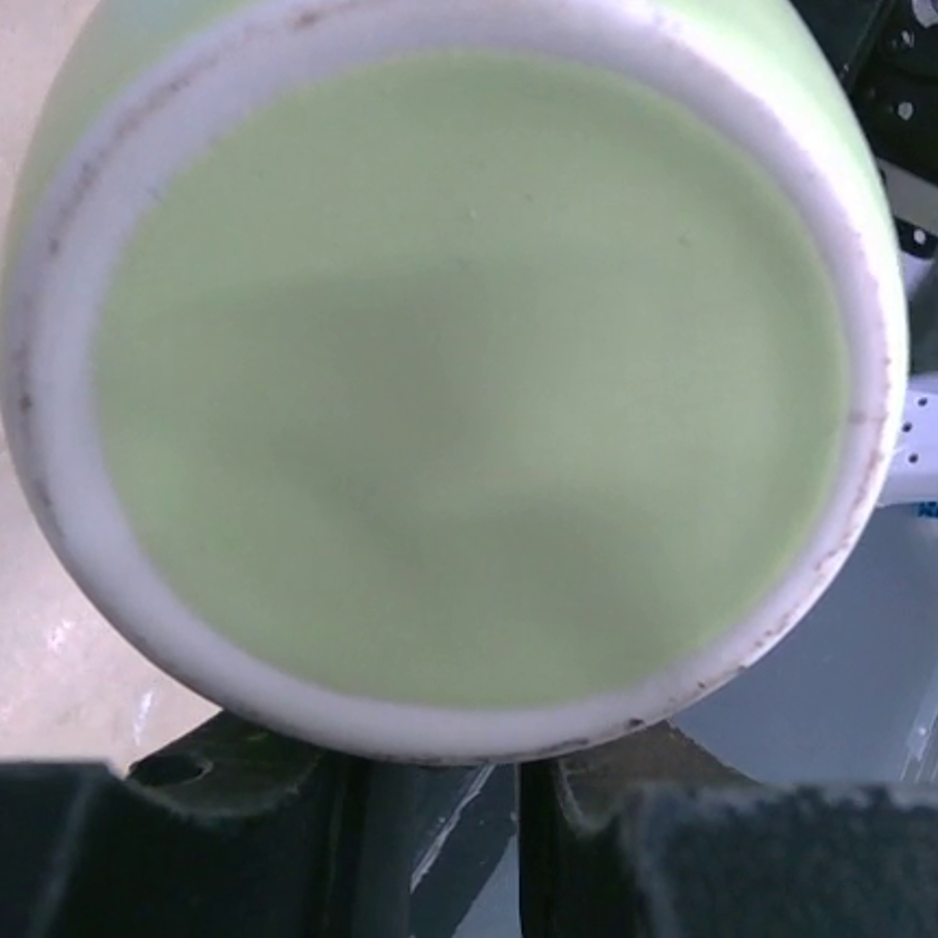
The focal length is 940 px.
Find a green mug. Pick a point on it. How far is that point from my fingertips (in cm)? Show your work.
Where the fingertips would meet: pixel (467, 576), depth ≈ 14.8 cm
Green mug: pixel (454, 339), depth ≈ 5.9 cm
Ahead = object depth - fingertip depth = 5.9 - 14.8 = -8.9 cm
Right of the fingertips ≈ 0.4 cm
Down from the fingertips ≈ -2.9 cm
Straight-line distance = √(ahead² + right² + down²) = √((-8.9)² + 0.4² + (-2.9)²) = 9.4 cm
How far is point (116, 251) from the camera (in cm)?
5.6
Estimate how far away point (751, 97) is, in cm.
5.5
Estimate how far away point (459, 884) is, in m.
0.528
